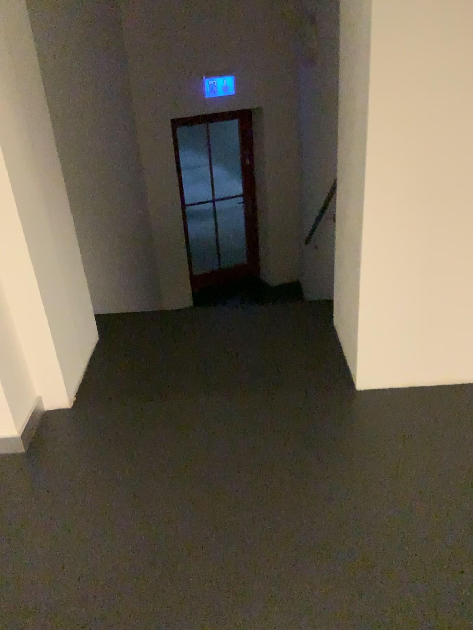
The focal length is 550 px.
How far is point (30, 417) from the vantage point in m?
2.19

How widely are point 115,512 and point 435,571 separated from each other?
101cm

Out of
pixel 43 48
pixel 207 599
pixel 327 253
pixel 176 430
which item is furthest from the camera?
pixel 327 253

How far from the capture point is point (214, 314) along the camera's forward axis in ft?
9.84

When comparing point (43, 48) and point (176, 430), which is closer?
point (176, 430)

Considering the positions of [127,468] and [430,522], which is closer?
[430,522]

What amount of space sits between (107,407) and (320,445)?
0.92m

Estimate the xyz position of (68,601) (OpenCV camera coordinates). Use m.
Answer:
(-0.47, 0.81, 1.55)

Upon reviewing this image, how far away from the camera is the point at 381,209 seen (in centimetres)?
194

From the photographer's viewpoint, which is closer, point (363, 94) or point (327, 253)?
point (363, 94)

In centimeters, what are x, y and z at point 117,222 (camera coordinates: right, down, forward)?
(-94, -73, 431)

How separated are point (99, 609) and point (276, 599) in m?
0.49

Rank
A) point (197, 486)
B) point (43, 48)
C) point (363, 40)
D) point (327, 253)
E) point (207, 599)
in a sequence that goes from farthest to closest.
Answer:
point (327, 253)
point (43, 48)
point (197, 486)
point (363, 40)
point (207, 599)

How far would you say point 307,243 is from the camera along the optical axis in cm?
433

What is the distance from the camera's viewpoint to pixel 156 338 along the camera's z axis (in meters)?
2.87

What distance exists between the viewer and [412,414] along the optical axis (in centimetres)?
216

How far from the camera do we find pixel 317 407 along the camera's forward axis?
2.24 meters

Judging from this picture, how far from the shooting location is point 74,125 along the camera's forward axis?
331 centimetres

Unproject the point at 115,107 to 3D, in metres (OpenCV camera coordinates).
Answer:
(-1.01, -1.73, 4.54)

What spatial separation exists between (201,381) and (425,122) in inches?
54.5

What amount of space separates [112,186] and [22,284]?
2.29 metres

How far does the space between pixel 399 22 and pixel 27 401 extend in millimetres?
1868

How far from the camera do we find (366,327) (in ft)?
7.05
